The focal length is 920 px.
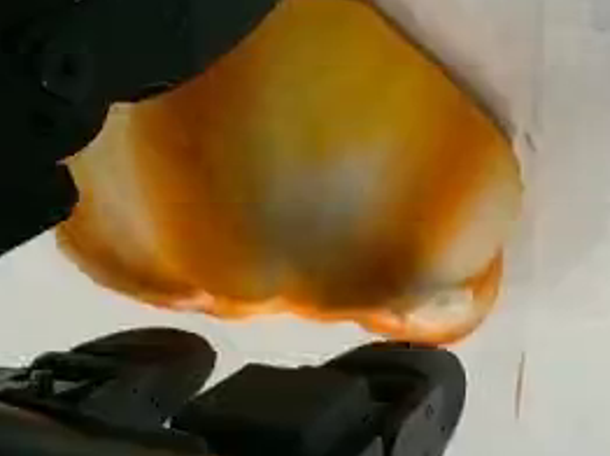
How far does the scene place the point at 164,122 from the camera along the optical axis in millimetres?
185

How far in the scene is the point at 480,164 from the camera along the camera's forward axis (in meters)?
0.187

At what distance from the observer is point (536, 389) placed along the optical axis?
0.262 m

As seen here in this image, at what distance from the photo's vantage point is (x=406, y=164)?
0.184 m

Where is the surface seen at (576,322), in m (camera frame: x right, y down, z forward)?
(0.070, 0.025, 0.236)

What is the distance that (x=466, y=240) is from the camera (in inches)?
7.59

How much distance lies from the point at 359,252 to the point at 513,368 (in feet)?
0.295

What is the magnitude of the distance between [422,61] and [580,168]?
0.151 ft

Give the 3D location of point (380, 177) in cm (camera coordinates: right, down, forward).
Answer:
(1.5, -1.0, 18.4)

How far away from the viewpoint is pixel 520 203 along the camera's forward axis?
7.76 inches

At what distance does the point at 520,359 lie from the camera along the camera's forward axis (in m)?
0.254

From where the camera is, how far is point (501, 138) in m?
0.188

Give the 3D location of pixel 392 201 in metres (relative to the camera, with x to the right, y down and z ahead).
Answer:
(0.017, -0.005, 0.186)

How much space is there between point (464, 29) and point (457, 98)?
1.3 centimetres

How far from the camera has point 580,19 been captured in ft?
0.571
